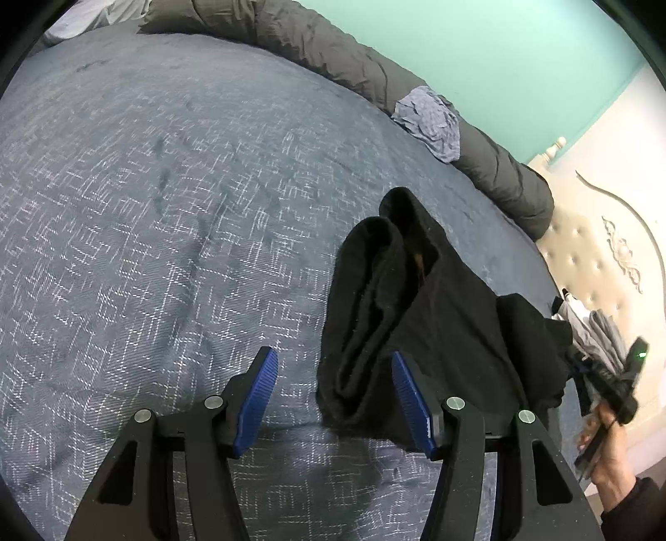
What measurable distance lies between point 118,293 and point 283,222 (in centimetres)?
12.5

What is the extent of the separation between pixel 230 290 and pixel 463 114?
4.124ft

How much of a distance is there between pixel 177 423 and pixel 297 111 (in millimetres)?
393

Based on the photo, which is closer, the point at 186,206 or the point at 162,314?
the point at 162,314

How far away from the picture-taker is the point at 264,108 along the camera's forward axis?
273 millimetres

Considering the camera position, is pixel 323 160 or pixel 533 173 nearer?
pixel 323 160

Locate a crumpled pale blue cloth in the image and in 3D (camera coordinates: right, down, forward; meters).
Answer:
(431, 121), at (0.307, -0.502, 0.644)

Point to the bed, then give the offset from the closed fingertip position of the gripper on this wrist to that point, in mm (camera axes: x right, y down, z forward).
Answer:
(146, 208), offset (-118, -80, -7)

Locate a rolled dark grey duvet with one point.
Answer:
[333,54]

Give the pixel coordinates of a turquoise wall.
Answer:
(500, 50)

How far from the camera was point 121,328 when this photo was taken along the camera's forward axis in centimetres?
9.1

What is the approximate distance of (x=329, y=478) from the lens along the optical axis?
0.111 m

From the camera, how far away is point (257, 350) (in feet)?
0.426

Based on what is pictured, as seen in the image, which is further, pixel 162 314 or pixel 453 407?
pixel 162 314

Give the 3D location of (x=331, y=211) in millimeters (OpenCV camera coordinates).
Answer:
(-2, -62, 223)

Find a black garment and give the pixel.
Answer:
(416,312)

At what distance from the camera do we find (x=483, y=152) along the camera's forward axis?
73.2 centimetres

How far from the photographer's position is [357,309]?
0.534ft

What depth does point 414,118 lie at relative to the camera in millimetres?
635

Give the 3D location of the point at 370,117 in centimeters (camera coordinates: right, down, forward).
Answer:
(8.9, -40.1, 52.7)

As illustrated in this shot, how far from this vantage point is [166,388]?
0.093m

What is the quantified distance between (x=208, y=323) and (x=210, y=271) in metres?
0.031
